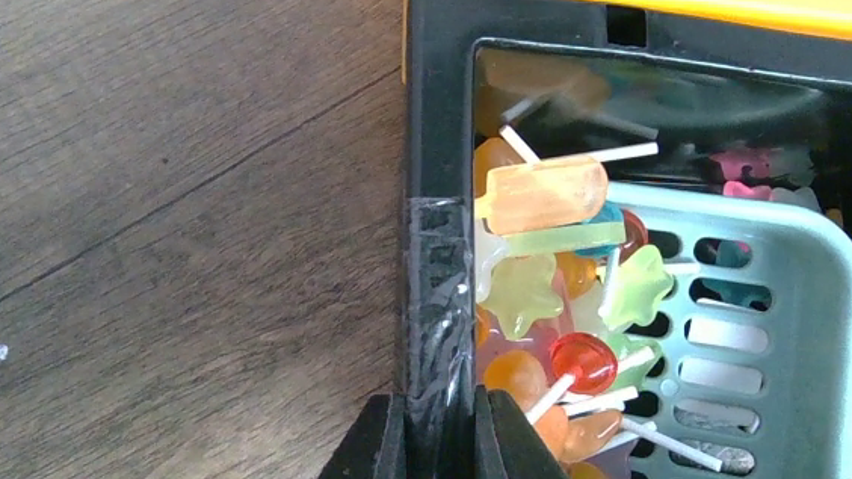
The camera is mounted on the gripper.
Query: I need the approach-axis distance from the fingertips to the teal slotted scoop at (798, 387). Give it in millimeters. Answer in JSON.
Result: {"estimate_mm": 37}
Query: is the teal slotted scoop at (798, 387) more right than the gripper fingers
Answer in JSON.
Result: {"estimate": true}
